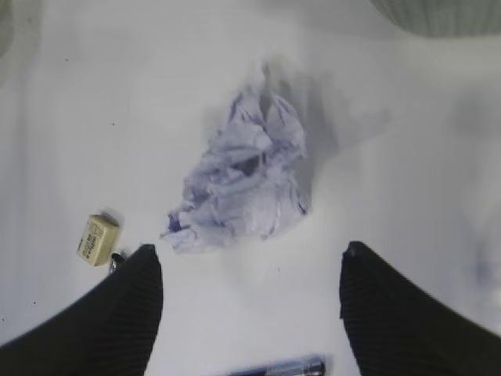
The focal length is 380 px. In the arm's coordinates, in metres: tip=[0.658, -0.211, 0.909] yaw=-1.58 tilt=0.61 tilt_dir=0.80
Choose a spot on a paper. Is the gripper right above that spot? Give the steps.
Paper: at (242, 188)
Spot straight below the gripper: (334, 213)
Offset right in the picture ≈ -0.039 m
Offset up in the picture ≈ 0.016 m
Picture right, in the arm's axes = (cos(yaw), sin(yaw)) = (cos(-1.58), sin(-1.58)) = (-0.009, -1.000)
Picture up, in the arm's axes = (-sin(yaw), cos(yaw)) = (1.000, -0.009)
Move = offset right * picture right + offset up * picture up = -0.039 * (-0.009, -1.000) + 0.016 * (1.000, -0.009) = (0.016, 0.039) m
New position = tip + move = (0.658, -0.211) + (0.016, 0.039) = (0.674, -0.172) m
Length of the move = sqrt(0.016^2 + 0.039^2) = 0.042 m
Lined up (within 0.02 m)? 0.042 >= 0.02, so no
